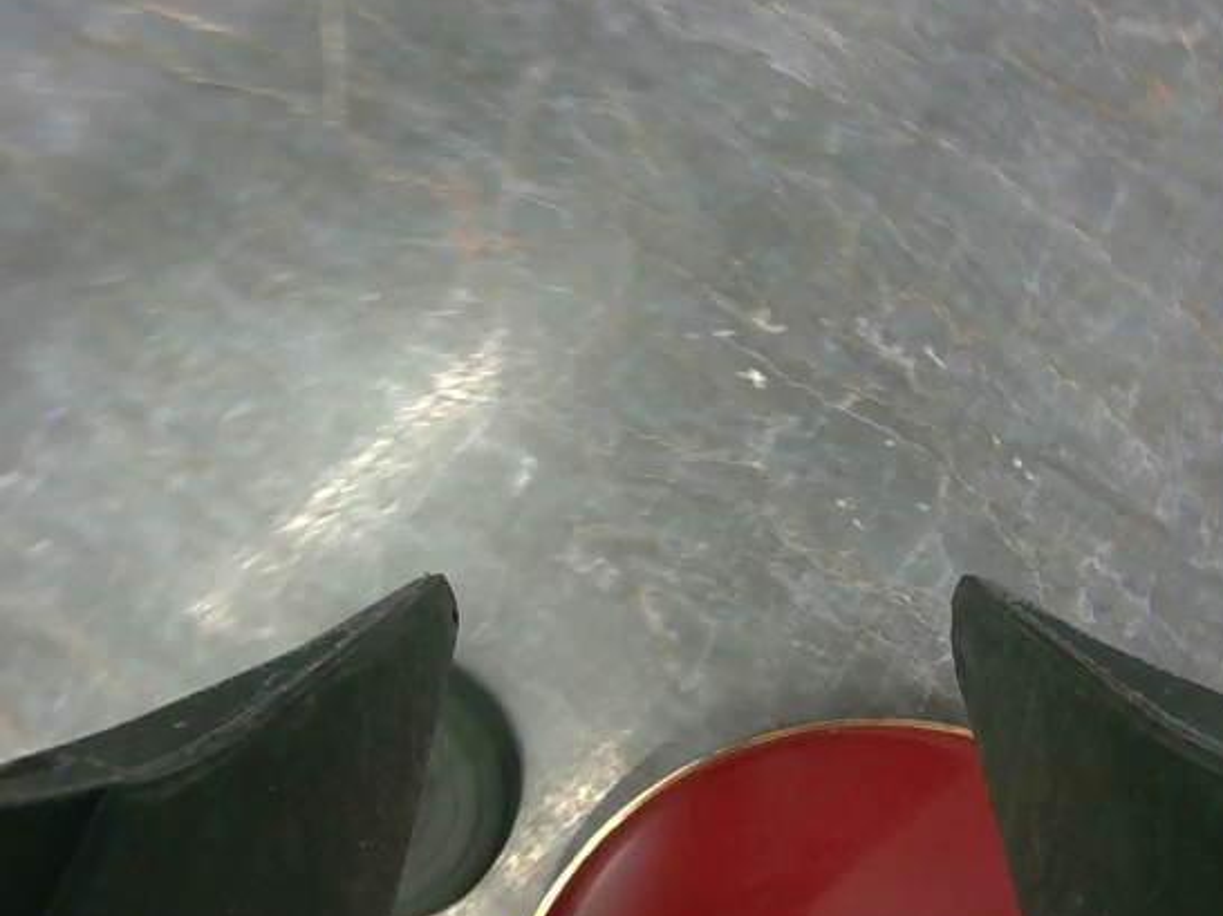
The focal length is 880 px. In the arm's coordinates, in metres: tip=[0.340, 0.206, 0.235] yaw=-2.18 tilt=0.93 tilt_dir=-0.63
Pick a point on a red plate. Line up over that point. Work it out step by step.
Red plate: at (785, 874)
Where the gripper would land: (695, 564)
Gap right in the image ≈ 0.036 m
Gap up in the image ≈ -0.129 m
Image right, in the arm's axes = (cos(yaw), sin(yaw)) = (cos(-2.18), sin(-2.18)) = (-0.572, -0.820)
Image up, in the arm's axes = (-sin(yaw), cos(yaw)) = (0.820, -0.572)
Move = gap right · image right + gap up · image up = 0.036 · (-0.572, -0.820) + (-0.129) · (0.820, -0.572) = (-0.126, 0.044) m
Goal = tip + move = (0.340, 0.206) + (-0.126, 0.044) = (0.214, 0.250) m
Length of the move = √((-0.126)² + 0.044²) = 0.133 m
Lined up to begin with (within 0.02 m)? 0.133 ≥ 0.02, so no
